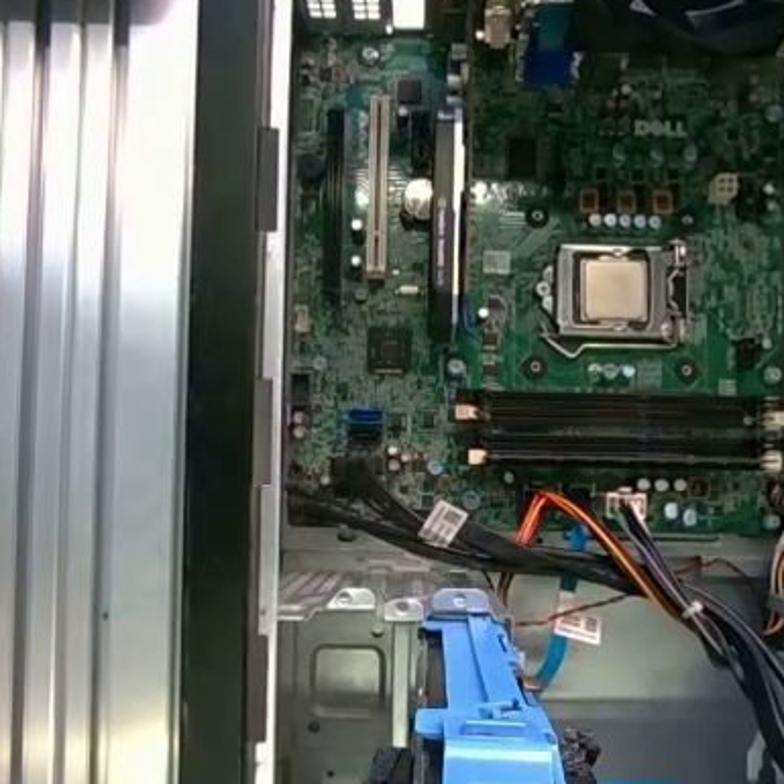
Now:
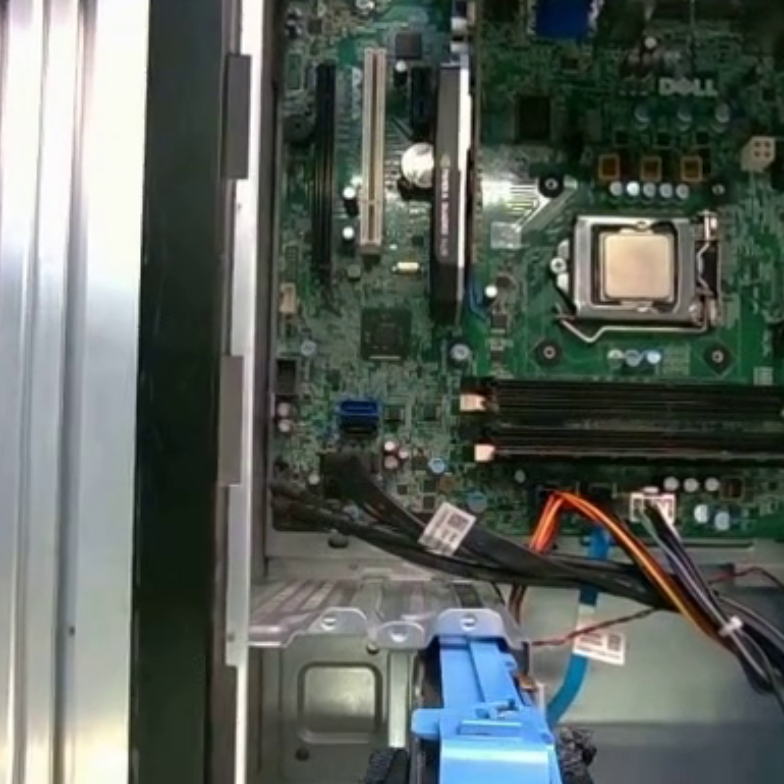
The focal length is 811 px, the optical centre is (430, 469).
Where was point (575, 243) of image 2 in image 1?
[558, 268]
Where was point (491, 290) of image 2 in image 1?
[484, 311]
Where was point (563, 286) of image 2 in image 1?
[547, 307]
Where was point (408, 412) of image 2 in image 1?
[409, 420]
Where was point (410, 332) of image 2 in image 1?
[411, 349]
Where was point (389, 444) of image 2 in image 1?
[393, 449]
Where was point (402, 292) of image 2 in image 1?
[403, 312]
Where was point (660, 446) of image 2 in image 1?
[634, 451]
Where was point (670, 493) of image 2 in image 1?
[643, 493]
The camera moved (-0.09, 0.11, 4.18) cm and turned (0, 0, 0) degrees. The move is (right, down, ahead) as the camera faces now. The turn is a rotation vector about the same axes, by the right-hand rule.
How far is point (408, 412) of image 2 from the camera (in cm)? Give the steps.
In image 1: (409, 420)
Lens distortion: small
Corrected for the turn = (409, 420) rotated by (0, 0, 0) degrees = (409, 420)
Parallax in y = 420 − 412 = 8 px, too small to triangulate
Estimated depth ≈ 34.9 cm
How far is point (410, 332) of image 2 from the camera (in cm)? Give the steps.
In image 1: (411, 349)
Lens distortion: small
Corrected for the turn = (411, 349) rotated by (0, 0, 0) degrees = (411, 349)
Parallax in y = 349 − 332 = 17 px
Pixels from centre = 349 − 469 = -120 px
Depth = (focal length × move down − pixels from centre × move ahead) / parallax = (811 × 0.11 − (-120) × 4.18) / 17 = (89.21 − (-501.6)) / 17 = 590.81 / 17 = 34.8 cm
